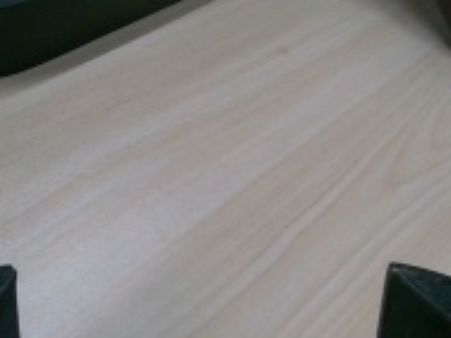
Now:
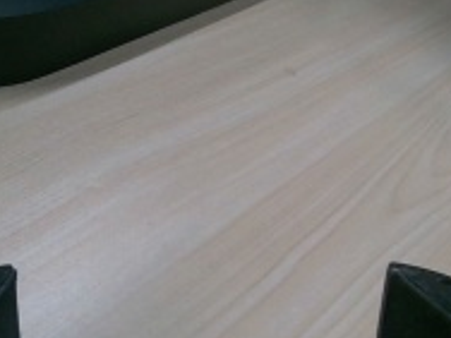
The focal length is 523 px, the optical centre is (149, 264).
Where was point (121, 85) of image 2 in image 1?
[111, 71]
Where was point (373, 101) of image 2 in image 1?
[369, 76]
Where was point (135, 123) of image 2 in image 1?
[126, 109]
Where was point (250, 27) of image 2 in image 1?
[241, 8]
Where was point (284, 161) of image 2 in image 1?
[278, 140]
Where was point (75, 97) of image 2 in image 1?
[66, 85]
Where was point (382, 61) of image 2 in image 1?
[378, 35]
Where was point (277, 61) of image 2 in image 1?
[269, 40]
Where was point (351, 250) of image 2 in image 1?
[348, 225]
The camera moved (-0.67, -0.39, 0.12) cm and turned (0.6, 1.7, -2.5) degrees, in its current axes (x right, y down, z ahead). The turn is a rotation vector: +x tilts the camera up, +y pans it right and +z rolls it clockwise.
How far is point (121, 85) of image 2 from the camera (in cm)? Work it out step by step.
Same point in image 1: (111, 71)
Lens distortion: small
Without the rotation = (111, 71) rotated by (-0.6, -1.7, 2.5) degrees = (104, 75)
Parallax in x = 104 - 121 = -17 px
Pixels from centre = 104 - 149 = -45 px
Depth = (focal length * move right - pixels from centre * move ahead) / parallax = (523 * (-0.67) - (-45) * 0.12) / (-17) = (-350.41 - (-5.4)) / (-17) = -345.01 / (-17) = 20.3 cm
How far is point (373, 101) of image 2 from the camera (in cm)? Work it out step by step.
Same point in image 1: (369, 76)
Lens distortion: small
Without the rotation = (369, 76) rotated by (-0.6, -1.7, 2.5) degrees = (358, 94)
Parallax in x = 358 - 373 = -15 px
Pixels from centre = 358 - 149 = 209 px
Depth = (focal length * move right - pixels from centre * move ahead) / parallax = (523 * (-0.67) - 209 * 0.12) / (-15) = (-350.41 - 25.08) / (-15) = -375.49 / (-15) = 25.0 cm
